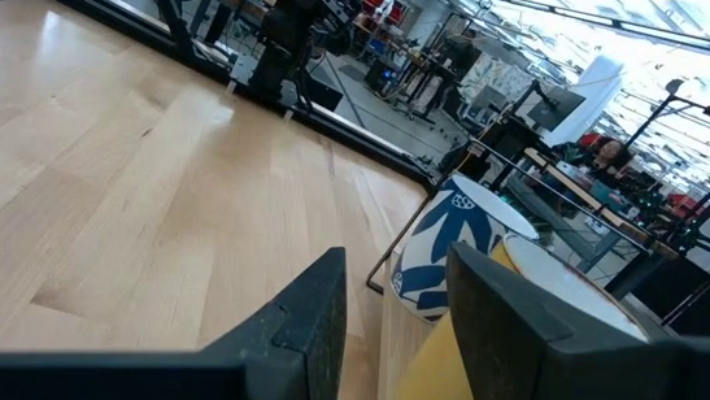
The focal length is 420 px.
(1) Depth order question: does the spot at (469, 255) come after the spot at (653, 59) going away from the camera?
Solution: no
(2) Estimate depth: the spot at (220, 116). Use m. Just the number.
Solution: 0.60
(3) how much further back is the spot at (563, 62) compared to the spot at (683, 238)
Use m. Just the number.
Solution: 1.73
(4) Where along the depth axis is the spot at (308, 221), counting from the camera in m? Just the number.
Solution: 0.49
(5) Can you measure the spot at (683, 238) to the spot at (220, 116) in m? Just the number.
Solution: 3.98
